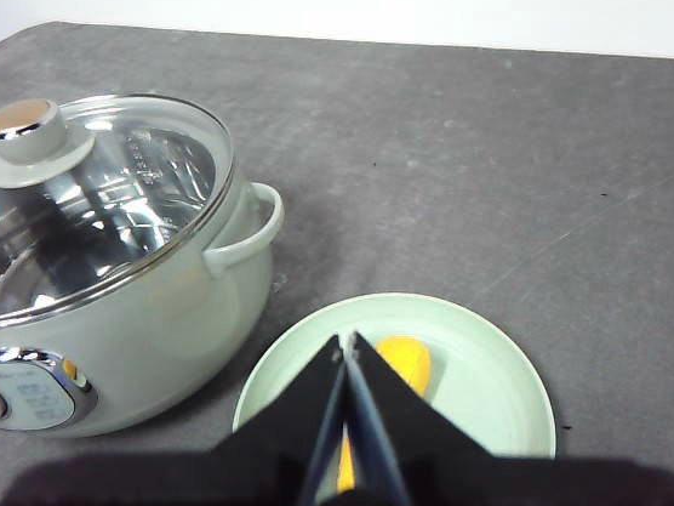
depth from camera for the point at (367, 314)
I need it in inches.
Roughly 16.4 inches from the viewpoint.
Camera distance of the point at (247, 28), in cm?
Roughly 88.2 centimeters.
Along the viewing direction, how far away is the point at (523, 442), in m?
Around 0.339 meters.
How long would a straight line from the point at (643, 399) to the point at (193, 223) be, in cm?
Around 30.9 centimeters, point to point.
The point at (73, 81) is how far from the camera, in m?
Somewhere near 0.830 meters.
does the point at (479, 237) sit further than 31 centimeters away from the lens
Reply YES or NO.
YES
